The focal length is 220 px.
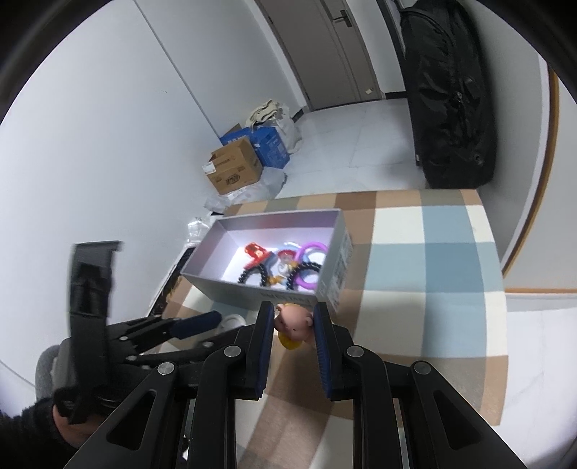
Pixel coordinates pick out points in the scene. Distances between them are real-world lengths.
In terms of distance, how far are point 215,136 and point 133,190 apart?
2.127ft

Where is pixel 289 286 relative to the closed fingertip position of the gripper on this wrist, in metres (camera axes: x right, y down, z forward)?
(-0.007, 0.002, 0.106)

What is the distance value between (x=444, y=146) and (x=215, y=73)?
61.06 inches

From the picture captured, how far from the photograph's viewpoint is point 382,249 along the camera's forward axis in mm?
237

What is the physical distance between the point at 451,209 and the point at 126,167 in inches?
45.92

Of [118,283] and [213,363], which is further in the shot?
[118,283]

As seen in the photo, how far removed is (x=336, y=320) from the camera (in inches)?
8.13

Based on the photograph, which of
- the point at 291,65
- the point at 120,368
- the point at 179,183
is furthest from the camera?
the point at 291,65

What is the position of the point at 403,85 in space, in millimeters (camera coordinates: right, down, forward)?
(1094, -1658, 1569)

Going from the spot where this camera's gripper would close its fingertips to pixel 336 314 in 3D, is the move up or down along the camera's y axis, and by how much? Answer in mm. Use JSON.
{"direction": "down", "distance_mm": 25}

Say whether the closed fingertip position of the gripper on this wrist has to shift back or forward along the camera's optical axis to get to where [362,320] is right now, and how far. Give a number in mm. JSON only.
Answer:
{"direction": "forward", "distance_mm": 66}

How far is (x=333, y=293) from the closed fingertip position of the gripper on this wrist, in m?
0.078

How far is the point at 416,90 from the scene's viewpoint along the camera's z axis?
0.285m

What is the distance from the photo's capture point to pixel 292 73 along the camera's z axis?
183.3 centimetres

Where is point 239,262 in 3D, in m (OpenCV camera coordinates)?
(-0.080, 0.017, 0.318)

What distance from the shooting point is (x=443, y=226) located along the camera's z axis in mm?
219

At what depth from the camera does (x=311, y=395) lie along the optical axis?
165 millimetres

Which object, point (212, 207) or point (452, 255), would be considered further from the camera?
point (212, 207)

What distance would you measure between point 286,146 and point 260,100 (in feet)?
1.991

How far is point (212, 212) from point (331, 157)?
80.0 centimetres

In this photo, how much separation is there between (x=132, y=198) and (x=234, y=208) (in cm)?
76.2

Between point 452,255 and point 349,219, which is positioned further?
point 349,219

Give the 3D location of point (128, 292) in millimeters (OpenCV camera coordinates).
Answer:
(-778, 195, 818)

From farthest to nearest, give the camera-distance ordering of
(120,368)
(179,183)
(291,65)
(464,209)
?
(291,65)
(179,183)
(464,209)
(120,368)

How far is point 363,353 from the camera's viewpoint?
0.074m

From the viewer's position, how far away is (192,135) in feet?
3.495

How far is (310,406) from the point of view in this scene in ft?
0.518
